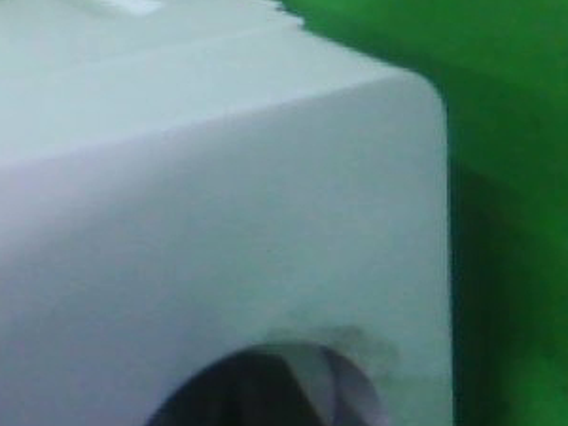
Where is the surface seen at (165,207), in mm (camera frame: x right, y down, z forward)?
(-12, -1, 96)

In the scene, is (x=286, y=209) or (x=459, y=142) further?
(x=459, y=142)

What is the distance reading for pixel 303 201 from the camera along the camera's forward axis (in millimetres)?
104

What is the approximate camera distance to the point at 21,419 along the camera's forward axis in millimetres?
95

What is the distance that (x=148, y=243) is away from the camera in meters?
0.097

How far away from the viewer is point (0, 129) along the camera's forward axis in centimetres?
9.8

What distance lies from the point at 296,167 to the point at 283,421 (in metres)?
0.027

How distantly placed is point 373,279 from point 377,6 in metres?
0.050

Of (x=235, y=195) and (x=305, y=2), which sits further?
(x=305, y=2)

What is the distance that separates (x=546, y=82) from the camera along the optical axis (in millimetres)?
118

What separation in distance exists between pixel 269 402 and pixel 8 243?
1.22 inches

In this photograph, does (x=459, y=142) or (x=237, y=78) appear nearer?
(x=237, y=78)

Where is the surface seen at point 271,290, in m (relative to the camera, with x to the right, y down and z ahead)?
(-0.001, 0.009, 0.105)

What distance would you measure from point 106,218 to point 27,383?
0.019 meters

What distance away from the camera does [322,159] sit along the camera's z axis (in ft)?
0.341

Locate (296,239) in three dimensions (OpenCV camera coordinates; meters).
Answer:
(0.001, 0.003, 0.105)

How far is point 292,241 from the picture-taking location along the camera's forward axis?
4.12 inches

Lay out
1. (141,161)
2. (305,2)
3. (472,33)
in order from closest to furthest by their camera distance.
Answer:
1. (141,161)
2. (472,33)
3. (305,2)

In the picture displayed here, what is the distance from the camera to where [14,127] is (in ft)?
0.322

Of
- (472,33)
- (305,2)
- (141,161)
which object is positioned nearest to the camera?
(141,161)

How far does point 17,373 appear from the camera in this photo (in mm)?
94

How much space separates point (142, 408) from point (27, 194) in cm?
2.7
